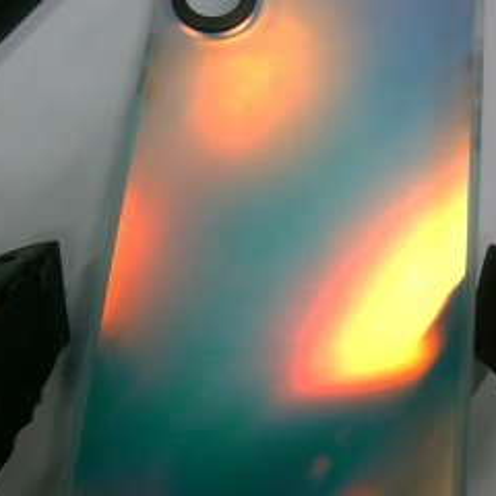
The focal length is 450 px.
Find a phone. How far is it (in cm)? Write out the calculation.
Location: (286, 257)
Edges: (116, 245), (473, 251)
Size in the image = √((473 − 116)² + (251 − 245)²) = 357 px
Actual size ≈ 7.7 cm
Distance = focal length × actual size / size in the image = 450 × 7.7 / 357 = 9.7 cm
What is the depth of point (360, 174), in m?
0.100
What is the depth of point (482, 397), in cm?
9.2
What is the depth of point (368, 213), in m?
0.095
